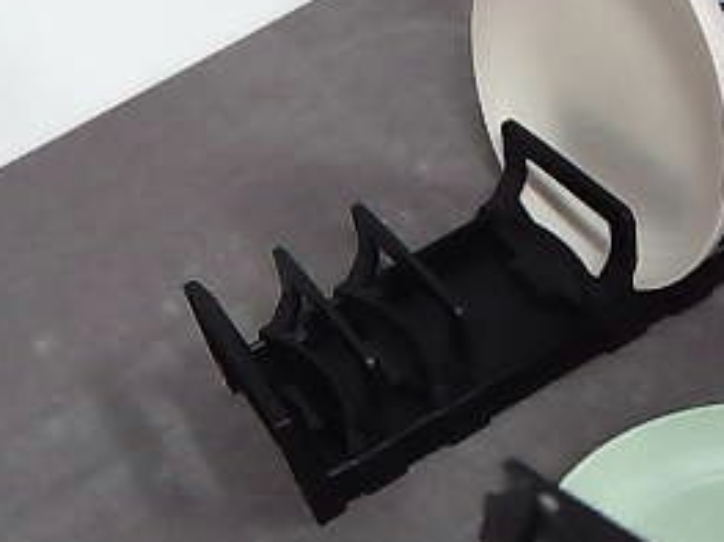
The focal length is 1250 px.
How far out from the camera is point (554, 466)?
0.618 meters

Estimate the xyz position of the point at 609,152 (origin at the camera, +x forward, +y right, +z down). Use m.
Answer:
(0.666, 0.127, -0.062)

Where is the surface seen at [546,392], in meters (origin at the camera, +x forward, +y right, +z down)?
(0.650, 0.093, 0.062)

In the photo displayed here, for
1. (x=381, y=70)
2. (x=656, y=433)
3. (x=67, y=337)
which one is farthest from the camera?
(x=381, y=70)

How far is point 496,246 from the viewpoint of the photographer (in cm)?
71.2

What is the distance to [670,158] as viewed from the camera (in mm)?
621

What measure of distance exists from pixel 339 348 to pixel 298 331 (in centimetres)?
2.4

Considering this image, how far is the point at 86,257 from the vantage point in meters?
0.802

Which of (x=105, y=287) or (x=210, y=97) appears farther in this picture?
(x=210, y=97)

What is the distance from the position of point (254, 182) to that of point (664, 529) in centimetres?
35.8

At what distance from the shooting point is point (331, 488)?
612 millimetres

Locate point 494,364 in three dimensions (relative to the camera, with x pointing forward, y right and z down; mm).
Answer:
(651, 67, 48)

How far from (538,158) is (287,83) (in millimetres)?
274

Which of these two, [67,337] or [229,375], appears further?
[67,337]

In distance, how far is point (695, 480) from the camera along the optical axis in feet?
1.949

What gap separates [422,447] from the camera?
0.631m

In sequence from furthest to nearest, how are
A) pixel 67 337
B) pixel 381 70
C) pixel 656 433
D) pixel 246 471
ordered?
pixel 381 70, pixel 67 337, pixel 246 471, pixel 656 433

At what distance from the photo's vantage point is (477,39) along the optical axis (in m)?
0.704

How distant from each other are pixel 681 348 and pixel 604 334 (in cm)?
3.9

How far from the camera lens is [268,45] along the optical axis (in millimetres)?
927

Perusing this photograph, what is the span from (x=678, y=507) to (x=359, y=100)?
376 millimetres

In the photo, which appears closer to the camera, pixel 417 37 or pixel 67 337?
pixel 67 337

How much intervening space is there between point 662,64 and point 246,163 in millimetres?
313
